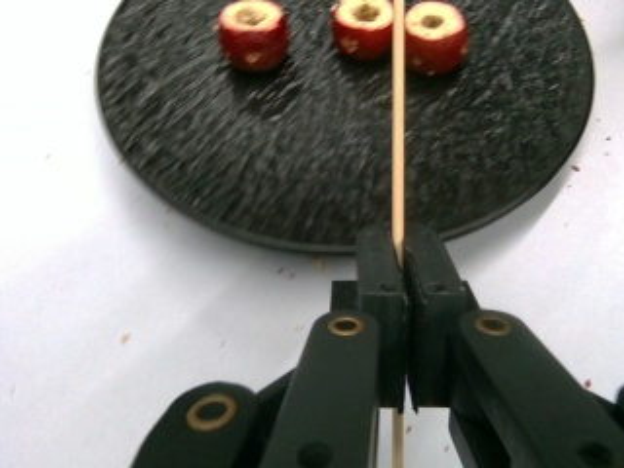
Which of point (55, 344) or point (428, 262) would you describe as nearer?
point (428, 262)

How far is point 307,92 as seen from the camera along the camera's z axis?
0.185 metres

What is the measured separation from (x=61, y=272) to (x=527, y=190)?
0.564ft

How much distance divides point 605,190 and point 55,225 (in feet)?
0.727

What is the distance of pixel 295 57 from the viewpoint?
7.71 inches

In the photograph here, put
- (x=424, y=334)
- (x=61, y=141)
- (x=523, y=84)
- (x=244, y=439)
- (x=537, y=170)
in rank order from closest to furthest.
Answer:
1. (x=244, y=439)
2. (x=424, y=334)
3. (x=537, y=170)
4. (x=523, y=84)
5. (x=61, y=141)

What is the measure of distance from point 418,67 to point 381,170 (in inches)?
2.14

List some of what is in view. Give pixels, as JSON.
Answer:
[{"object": "skewer", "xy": [398, 117]}]

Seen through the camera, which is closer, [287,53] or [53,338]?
[53,338]

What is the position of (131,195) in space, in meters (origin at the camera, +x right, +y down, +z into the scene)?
(-0.073, -0.015, 0.179)

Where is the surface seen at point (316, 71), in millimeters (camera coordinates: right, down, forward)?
(3, -73, 191)

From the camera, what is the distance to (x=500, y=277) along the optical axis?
15.0cm

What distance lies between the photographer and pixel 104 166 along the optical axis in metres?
0.187

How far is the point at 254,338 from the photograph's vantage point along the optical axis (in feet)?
0.486

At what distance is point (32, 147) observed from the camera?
7.66 inches

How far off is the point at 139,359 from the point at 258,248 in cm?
5.5

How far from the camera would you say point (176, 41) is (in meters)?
0.196

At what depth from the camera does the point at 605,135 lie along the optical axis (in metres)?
0.175
